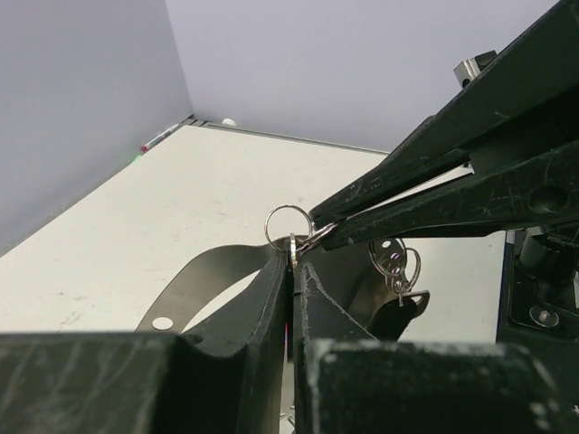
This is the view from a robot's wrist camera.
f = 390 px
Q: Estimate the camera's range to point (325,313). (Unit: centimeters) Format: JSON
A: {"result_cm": 9.0}
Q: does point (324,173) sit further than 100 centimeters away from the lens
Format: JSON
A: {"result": false}
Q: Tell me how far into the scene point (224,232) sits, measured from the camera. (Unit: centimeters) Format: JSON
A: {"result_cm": 61.6}
